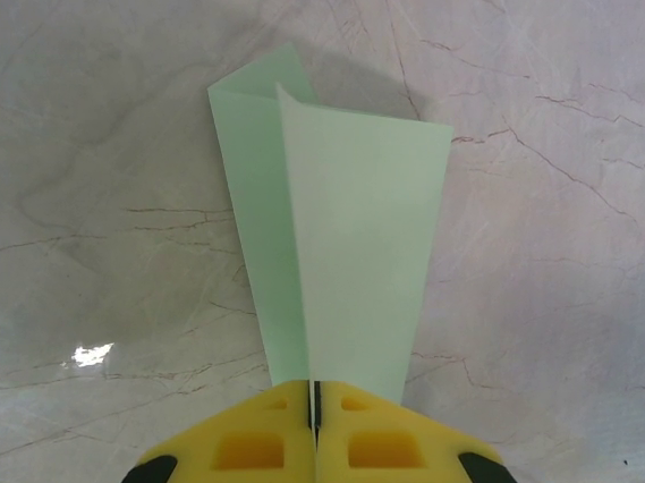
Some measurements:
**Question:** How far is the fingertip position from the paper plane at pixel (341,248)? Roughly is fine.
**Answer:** Measured from the fingertips, the paper plane at pixel (341,248) is 0.05 meters away.

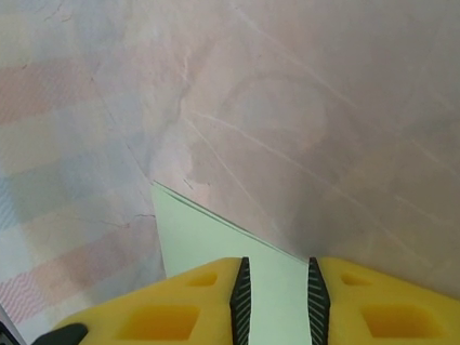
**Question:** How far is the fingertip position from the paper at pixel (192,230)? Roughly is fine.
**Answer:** Measured from the fingertips, the paper at pixel (192,230) is 0.05 meters away.

